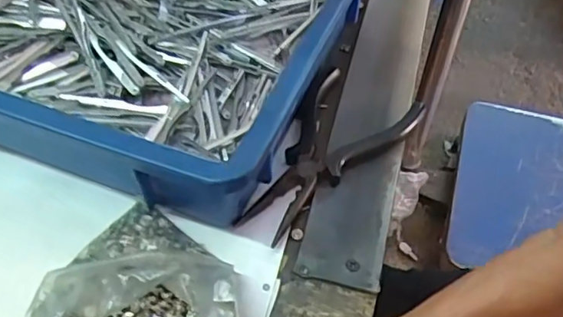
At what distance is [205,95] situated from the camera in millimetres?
405

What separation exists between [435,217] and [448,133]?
280 millimetres

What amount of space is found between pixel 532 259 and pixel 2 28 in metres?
0.403

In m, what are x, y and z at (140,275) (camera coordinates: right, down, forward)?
(-0.079, 0.066, 0.314)

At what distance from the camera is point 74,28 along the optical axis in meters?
0.436

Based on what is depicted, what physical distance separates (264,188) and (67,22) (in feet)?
0.694

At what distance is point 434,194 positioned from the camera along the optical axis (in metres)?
1.118

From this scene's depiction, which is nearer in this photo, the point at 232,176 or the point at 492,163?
the point at 232,176

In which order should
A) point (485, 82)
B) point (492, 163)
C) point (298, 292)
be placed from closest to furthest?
point (298, 292), point (492, 163), point (485, 82)

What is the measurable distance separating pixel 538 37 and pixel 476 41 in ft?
0.560

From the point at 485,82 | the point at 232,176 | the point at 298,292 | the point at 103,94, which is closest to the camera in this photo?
the point at 232,176

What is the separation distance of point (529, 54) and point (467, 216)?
69.9cm

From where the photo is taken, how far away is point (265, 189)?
36.6cm

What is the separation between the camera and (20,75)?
418mm

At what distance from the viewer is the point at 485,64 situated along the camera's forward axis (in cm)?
146.1

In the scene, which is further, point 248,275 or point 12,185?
point 12,185

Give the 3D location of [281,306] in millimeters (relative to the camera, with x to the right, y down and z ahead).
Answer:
(0, 86, 324)

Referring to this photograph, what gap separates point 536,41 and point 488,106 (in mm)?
458

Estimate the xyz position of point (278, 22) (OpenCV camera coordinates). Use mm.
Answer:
(-3, -113, 466)

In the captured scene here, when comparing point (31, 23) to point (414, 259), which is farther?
point (414, 259)

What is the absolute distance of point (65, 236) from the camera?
1.165 feet

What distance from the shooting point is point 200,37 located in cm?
44.3

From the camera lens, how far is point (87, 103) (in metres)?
0.404
